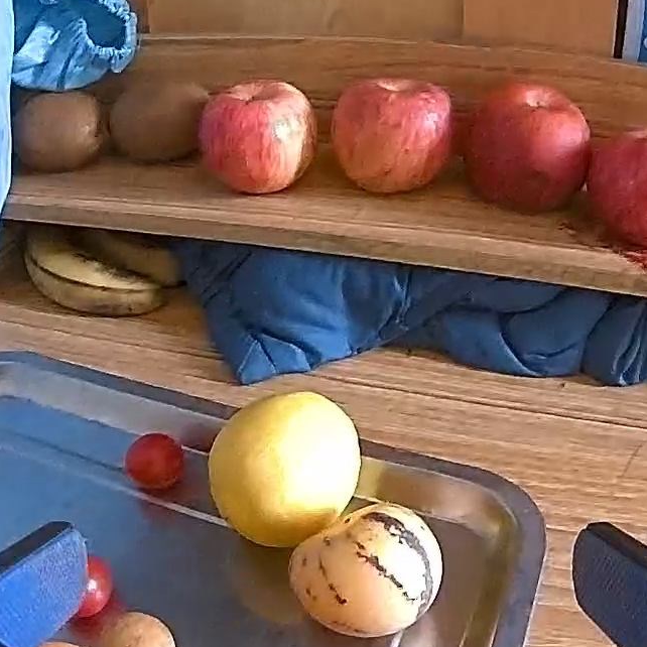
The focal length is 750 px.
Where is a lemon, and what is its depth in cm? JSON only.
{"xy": [283, 465], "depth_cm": 26.9}
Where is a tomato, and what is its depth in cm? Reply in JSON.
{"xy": [155, 461], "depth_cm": 31.3}
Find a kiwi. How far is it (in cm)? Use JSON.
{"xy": [155, 119], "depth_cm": 41.3}
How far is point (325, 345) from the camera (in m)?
0.387
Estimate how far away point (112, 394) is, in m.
0.350
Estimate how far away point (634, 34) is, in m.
0.371
